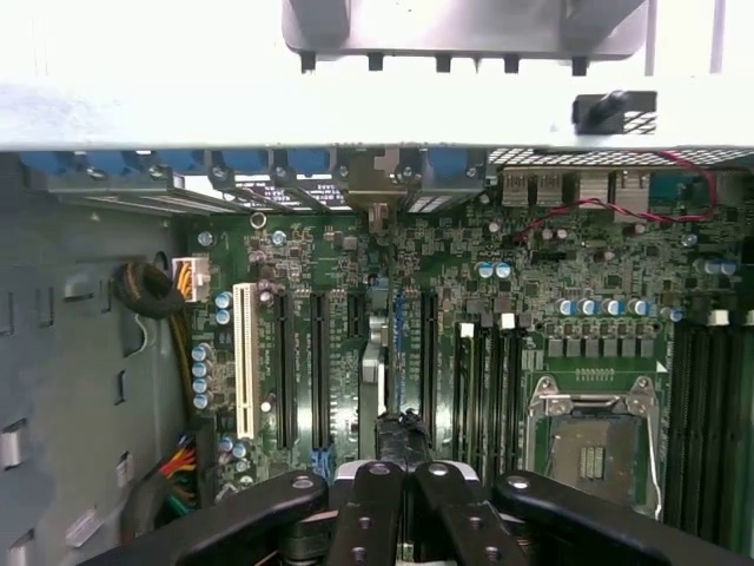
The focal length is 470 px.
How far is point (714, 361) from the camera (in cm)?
26.0
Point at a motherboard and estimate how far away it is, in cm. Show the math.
Position in the image: (485, 318)
Edge pixels: (194, 332), (677, 357)
Size in pixels = sqrt((677 - 194)^2 + (357 - 332)^2) = 484 px
Actual size ≈ 27.6 cm
Depth = focal length * actual size / size in pixels = 470 * 27.6 / 484 = 26.8 cm
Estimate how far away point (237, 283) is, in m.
0.26
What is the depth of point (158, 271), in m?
0.23
